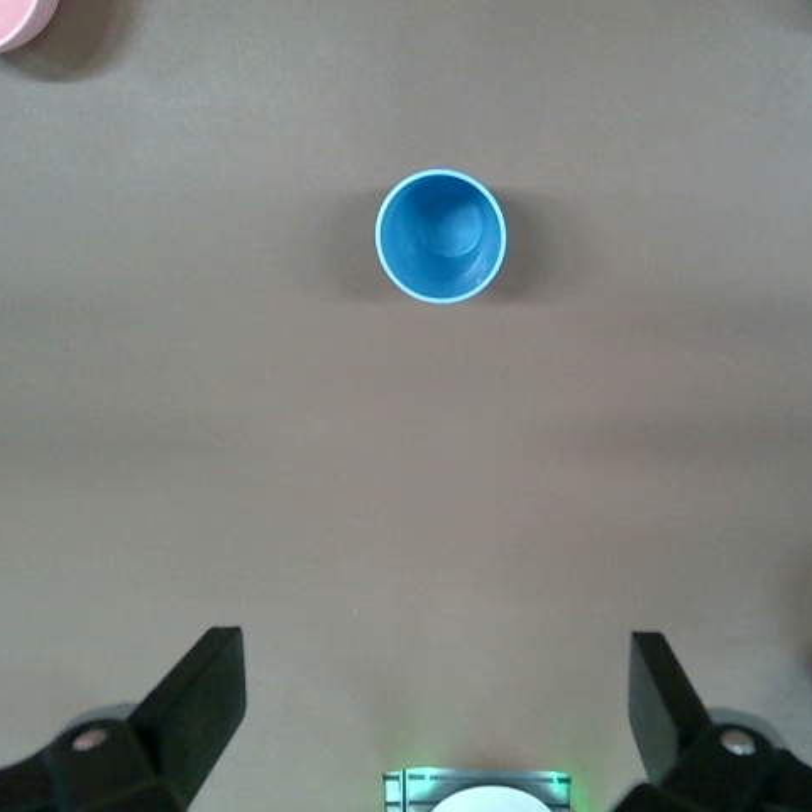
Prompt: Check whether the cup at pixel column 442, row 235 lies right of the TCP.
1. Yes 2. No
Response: 2.

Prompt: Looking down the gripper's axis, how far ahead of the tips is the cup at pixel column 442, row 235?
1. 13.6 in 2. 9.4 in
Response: 1.

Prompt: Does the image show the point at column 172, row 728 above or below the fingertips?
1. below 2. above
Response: 1.

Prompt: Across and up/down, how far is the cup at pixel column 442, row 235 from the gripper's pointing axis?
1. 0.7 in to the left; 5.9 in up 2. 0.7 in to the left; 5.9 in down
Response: 1.

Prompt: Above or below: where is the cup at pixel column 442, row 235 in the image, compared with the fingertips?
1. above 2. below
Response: 1.

